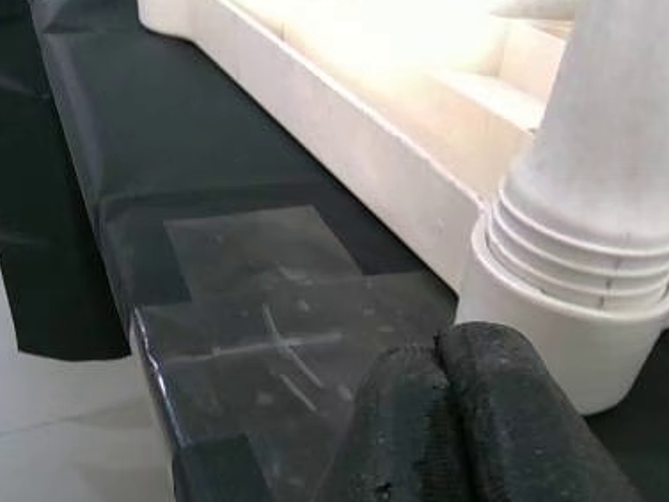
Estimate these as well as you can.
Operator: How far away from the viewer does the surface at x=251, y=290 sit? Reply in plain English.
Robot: The surface at x=251, y=290 has a depth from the camera of 8.2 in.
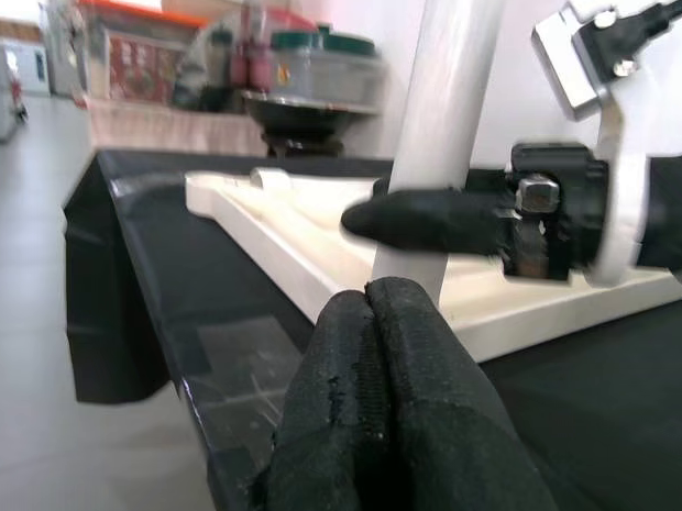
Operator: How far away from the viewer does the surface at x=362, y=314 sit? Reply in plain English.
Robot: The surface at x=362, y=314 has a depth from the camera of 3.2 in.
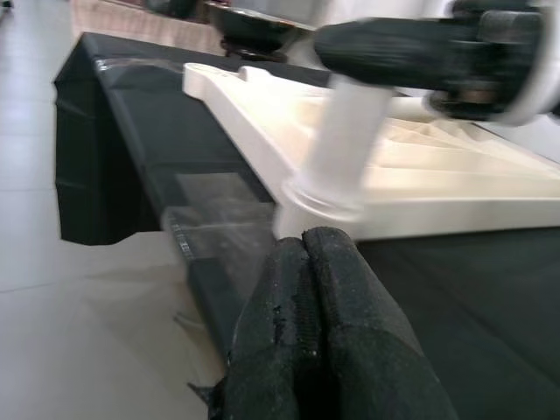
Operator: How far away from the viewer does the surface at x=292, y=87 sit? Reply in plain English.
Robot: The surface at x=292, y=87 has a depth from the camera of 17.3 in.
